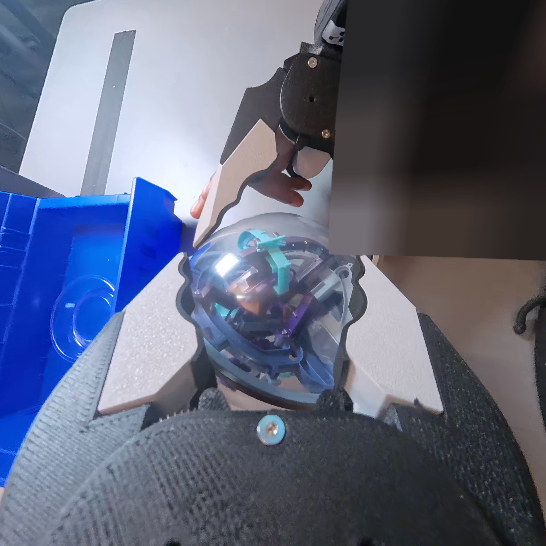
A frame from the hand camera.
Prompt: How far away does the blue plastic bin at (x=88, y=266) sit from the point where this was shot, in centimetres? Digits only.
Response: 34.0

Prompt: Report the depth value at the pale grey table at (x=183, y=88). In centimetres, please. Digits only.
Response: 36.6

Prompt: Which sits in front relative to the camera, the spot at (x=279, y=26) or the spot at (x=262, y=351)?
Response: spot at (x=262, y=351)

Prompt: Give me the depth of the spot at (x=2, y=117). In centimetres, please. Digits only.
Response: 153.4

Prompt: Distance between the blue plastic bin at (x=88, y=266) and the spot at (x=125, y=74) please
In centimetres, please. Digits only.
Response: 34.1

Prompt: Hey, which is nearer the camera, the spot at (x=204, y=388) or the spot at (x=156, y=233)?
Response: spot at (x=204, y=388)

